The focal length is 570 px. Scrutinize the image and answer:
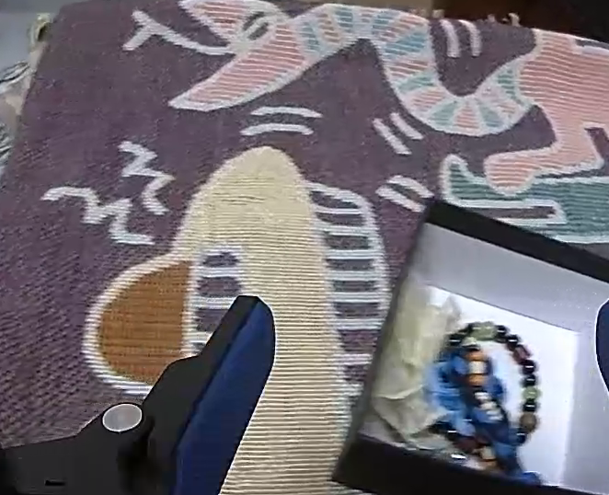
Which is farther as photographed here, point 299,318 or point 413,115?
point 413,115

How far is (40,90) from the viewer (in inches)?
12.57

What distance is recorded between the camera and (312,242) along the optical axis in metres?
0.294

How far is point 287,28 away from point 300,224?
0.522 ft

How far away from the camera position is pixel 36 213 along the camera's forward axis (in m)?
0.272

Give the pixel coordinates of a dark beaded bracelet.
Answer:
(523, 366)

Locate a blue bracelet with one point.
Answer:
[468,389]

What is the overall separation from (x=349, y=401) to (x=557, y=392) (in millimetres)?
101

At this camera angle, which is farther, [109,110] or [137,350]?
[109,110]

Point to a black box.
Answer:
(500,490)

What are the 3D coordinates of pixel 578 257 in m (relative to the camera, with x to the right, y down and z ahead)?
(0.123, 0.007, 0.236)

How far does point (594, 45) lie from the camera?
0.394 meters

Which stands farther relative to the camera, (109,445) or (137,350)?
(137,350)

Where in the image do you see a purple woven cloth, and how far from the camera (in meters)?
[77, 251], 0.267 meters

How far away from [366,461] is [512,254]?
0.120 m

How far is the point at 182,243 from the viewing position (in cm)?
28.3

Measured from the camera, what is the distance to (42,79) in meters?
0.324

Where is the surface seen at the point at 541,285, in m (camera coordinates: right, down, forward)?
(0.112, 0.021, 0.255)

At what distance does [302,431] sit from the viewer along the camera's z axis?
232 millimetres

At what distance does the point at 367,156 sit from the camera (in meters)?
0.338

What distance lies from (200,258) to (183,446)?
0.658ft
